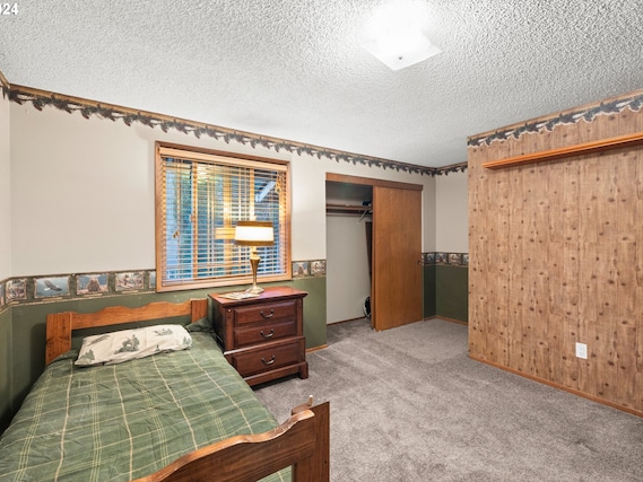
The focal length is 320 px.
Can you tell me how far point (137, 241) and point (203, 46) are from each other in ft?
5.52

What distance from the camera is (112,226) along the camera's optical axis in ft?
8.53

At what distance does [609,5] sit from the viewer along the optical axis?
1396 mm

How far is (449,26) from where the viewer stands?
1566 millimetres

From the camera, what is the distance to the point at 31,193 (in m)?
2.32

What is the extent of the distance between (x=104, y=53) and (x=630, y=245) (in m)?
3.76

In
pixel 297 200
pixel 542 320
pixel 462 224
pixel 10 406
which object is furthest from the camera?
pixel 462 224

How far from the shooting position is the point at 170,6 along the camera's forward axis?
58.0 inches

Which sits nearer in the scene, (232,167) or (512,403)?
(512,403)

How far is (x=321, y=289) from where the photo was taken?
3.74 meters

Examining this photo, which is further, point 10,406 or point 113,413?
point 10,406

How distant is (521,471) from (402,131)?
2.82m

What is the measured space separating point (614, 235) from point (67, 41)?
3.83 metres

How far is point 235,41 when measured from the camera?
172cm

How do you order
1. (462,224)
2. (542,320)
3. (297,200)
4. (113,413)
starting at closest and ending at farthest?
(113,413) < (542,320) < (297,200) < (462,224)

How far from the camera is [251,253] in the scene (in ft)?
10.5

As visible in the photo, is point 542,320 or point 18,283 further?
point 542,320

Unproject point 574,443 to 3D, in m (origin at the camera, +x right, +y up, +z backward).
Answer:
(1.60, -1.28, -1.95)

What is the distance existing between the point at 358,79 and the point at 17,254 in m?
2.68

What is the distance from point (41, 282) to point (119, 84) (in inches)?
60.8

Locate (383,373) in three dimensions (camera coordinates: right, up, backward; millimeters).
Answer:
(597, -1263, -3003)

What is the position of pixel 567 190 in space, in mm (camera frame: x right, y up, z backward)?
(2085, 431, -2618)

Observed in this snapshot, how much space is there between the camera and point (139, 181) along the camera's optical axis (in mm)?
2710
